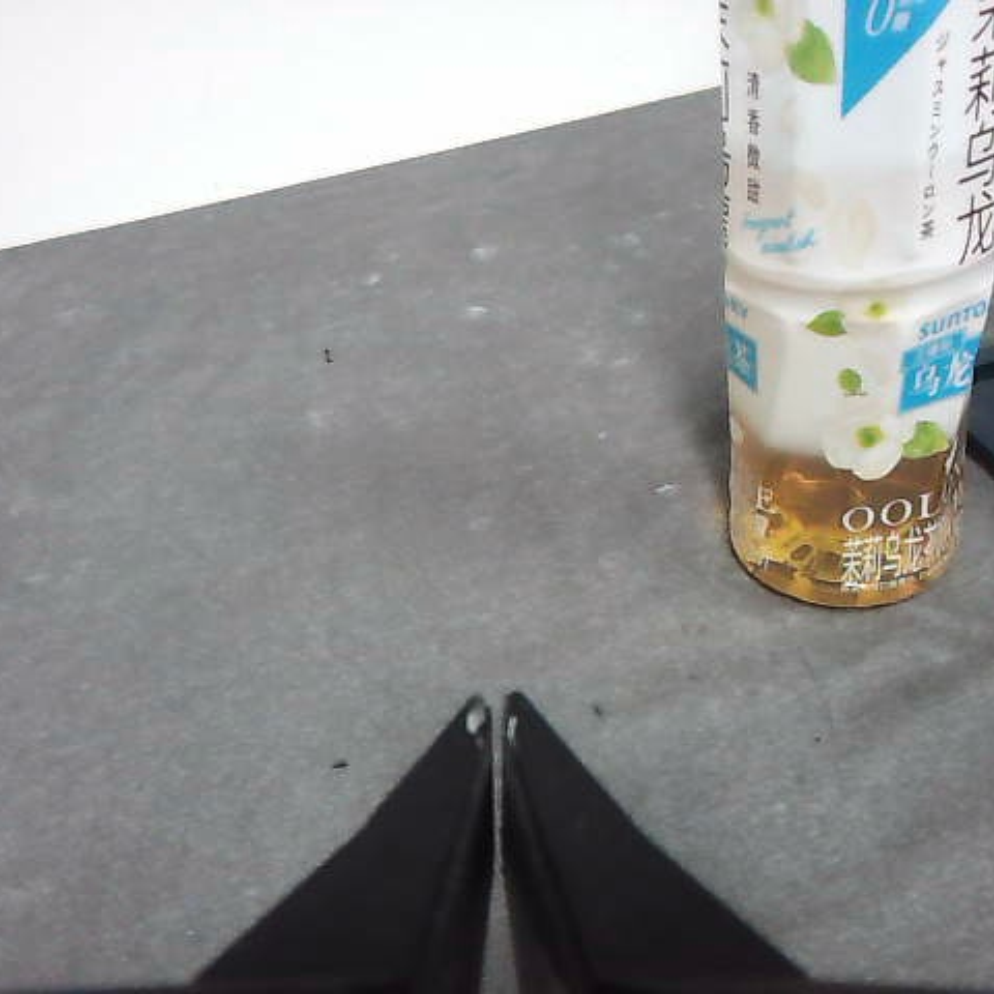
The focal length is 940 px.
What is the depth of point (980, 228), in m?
0.20
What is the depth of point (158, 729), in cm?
27.7
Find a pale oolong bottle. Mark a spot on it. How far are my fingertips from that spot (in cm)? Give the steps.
Where the fingertips would meet: pixel (506, 724), depth ≈ 12.3 cm
Pale oolong bottle: pixel (866, 108), depth ≈ 17.8 cm
Ahead = object depth − fingertip depth = 17.8 − 12.3 = 5.5 cm
Right of the fingertips ≈ 6.8 cm
Down from the fingertips ≈ -10.3 cm
Straight-line distance = √(ahead² + right² + down²) = √(5.5² + 6.8² + (-10.3)²) = 13.5 cm
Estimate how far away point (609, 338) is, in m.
0.41
